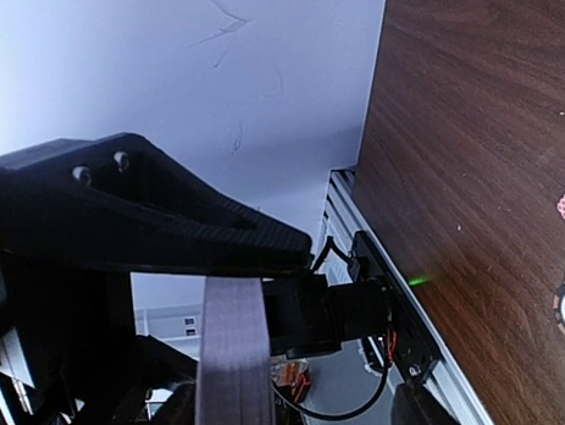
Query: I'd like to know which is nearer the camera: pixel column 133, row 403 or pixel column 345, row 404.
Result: pixel column 133, row 403
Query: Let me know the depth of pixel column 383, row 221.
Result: 17.8 inches
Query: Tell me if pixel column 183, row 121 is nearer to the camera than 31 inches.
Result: yes
